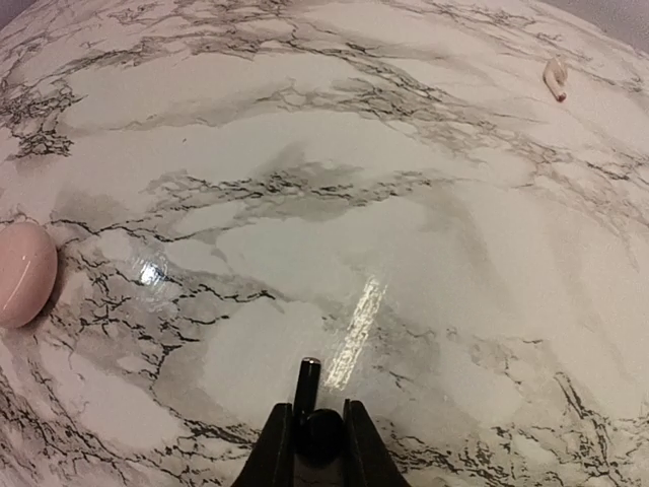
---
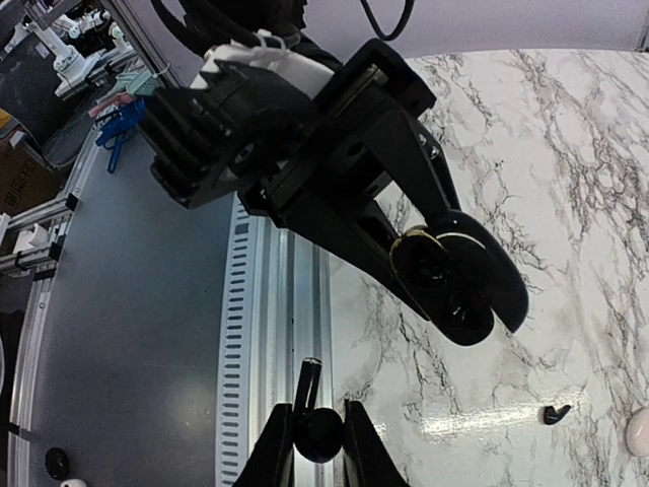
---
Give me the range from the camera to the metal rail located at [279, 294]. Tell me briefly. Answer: It's 38.0 cm away.
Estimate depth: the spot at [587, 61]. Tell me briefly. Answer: Roughly 42.5 cm from the viewpoint.
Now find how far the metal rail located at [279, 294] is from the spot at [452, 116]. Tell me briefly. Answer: ~32.8 cm
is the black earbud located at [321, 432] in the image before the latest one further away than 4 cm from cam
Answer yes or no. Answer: yes
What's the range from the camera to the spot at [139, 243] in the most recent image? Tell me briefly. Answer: Maybe 47.7 cm.
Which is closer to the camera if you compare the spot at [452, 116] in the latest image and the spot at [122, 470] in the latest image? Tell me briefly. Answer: The spot at [122, 470] in the latest image is closer.
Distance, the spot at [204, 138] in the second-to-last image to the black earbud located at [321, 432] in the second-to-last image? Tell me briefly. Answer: Looks like 13.4 cm.
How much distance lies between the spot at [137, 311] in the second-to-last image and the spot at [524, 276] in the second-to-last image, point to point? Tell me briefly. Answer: Just about 14.4 cm.
